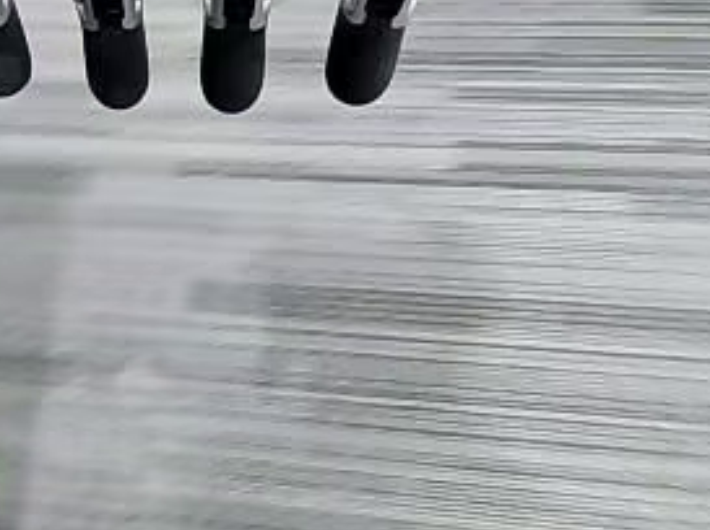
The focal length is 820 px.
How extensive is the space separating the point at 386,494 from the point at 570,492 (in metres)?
0.123

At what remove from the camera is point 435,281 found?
26.33 inches

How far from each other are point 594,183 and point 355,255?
19.8 cm

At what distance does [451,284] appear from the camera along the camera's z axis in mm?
669

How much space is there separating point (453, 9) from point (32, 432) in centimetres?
52.2

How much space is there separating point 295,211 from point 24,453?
29.1cm

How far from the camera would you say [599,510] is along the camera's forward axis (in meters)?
0.609

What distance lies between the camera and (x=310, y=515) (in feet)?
1.931

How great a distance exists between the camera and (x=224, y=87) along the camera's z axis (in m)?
0.202

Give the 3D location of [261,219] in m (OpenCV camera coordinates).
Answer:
(-0.077, -0.039, 0.680)

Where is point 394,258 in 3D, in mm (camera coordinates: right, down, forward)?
(29, -6, 674)

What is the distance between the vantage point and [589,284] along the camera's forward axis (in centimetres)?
67.7

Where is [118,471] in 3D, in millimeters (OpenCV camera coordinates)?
(-174, 154, 588)

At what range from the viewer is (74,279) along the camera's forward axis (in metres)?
0.644

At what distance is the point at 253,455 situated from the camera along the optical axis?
602mm

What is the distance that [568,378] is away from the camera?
2.118ft

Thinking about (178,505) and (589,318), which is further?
(589,318)

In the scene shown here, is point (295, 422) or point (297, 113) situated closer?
point (295, 422)

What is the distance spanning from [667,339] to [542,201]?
13.5 cm

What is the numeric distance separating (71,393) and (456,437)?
0.945 feet
